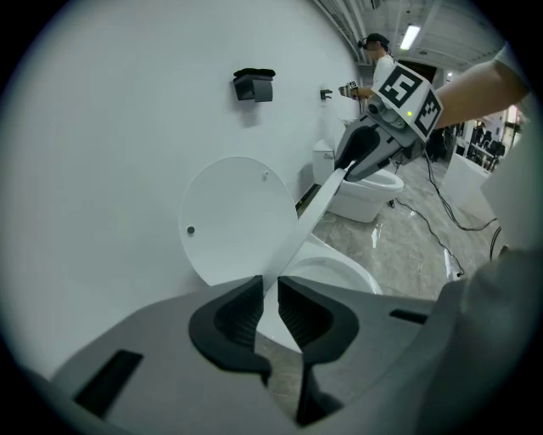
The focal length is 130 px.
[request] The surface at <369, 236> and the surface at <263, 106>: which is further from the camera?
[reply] The surface at <369, 236>.
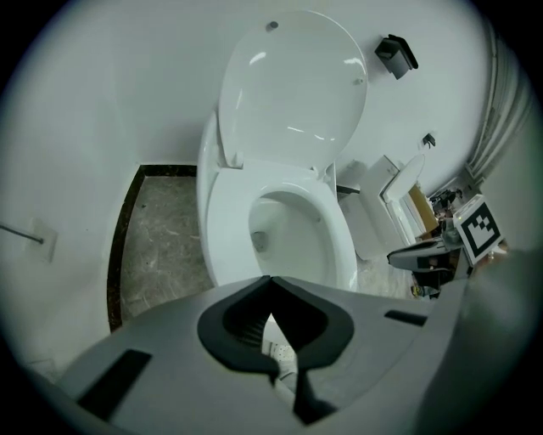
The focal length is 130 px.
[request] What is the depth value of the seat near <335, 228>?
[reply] Around 33.6 cm.
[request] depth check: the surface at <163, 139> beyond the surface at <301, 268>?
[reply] Yes.
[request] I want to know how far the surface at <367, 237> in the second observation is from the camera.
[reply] Around 86.9 cm.
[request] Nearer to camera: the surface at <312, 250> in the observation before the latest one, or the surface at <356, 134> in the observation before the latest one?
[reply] The surface at <356, 134> in the observation before the latest one.
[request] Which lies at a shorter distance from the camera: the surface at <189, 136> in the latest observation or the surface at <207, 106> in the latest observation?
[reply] The surface at <207, 106> in the latest observation.
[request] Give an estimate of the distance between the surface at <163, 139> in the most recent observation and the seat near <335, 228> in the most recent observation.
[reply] Around 83.9 cm.
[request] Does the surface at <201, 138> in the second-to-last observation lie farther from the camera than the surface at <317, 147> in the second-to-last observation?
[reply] No.
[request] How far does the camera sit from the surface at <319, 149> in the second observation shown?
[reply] Around 34.4 cm.
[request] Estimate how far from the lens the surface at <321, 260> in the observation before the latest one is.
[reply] Around 46.4 cm.
